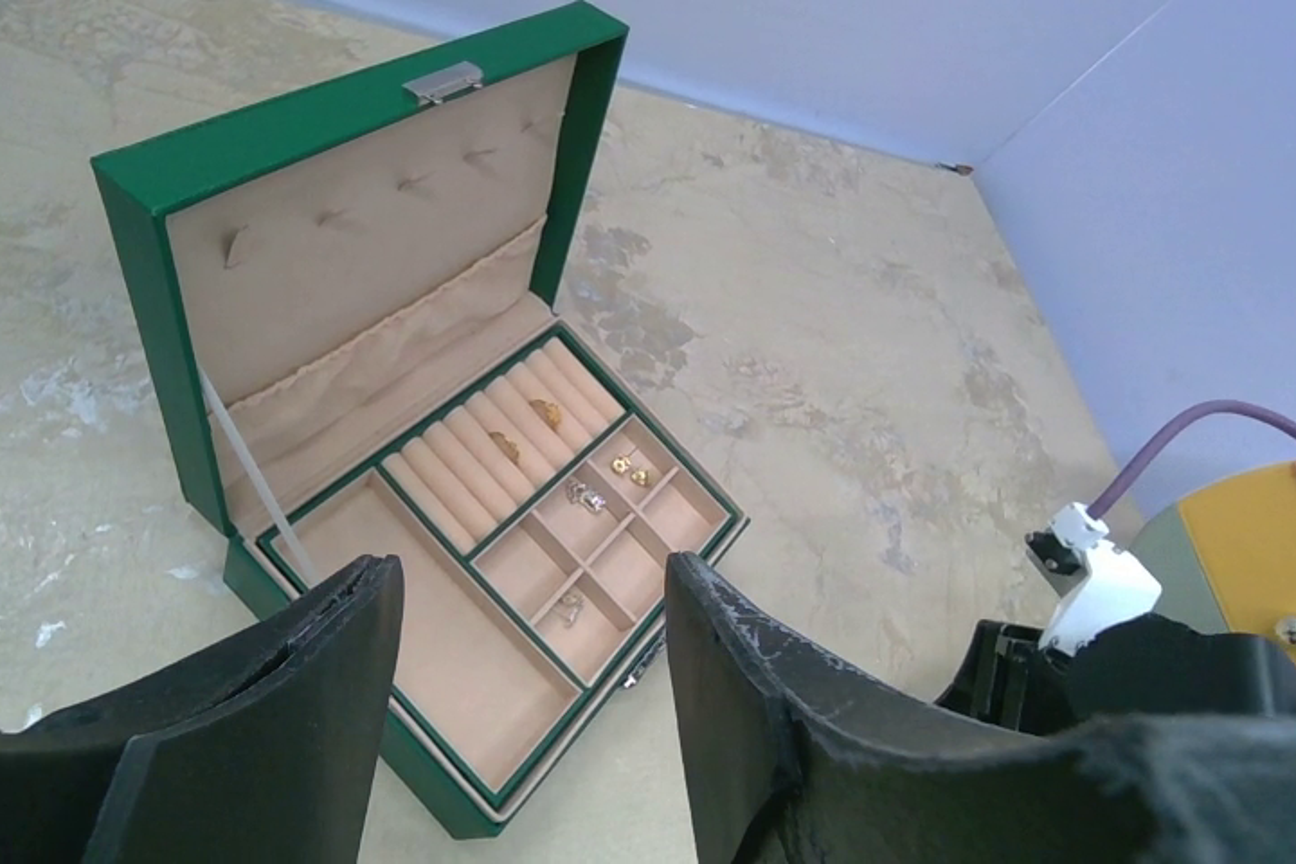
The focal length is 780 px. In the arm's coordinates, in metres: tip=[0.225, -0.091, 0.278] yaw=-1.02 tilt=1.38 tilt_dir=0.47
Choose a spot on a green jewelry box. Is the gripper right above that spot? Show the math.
Green jewelry box: at (404, 422)
Spot straight below the gripper: (325, 759)
Offset right in the picture ≈ 0.007 m
Offset up in the picture ≈ 0.152 m
Picture right, in the arm's axes = (cos(yaw), sin(yaw)) = (cos(-1.02), sin(-1.02)) = (0.523, -0.852)
Picture up, in the arm's axes = (-sin(yaw), cos(yaw)) = (0.852, 0.523)
Move = offset right × picture right + offset up × picture up = 0.007 × (0.523, -0.852) + 0.152 × (0.852, 0.523) = (0.133, 0.074) m
Target = tip + move = (0.225, -0.091) + (0.133, 0.074) = (0.358, -0.017) m
Length of the move = √(0.133² + 0.074²) = 0.152 m
Lined up (within 0.02 m)? 0.152 ≥ 0.02, so no
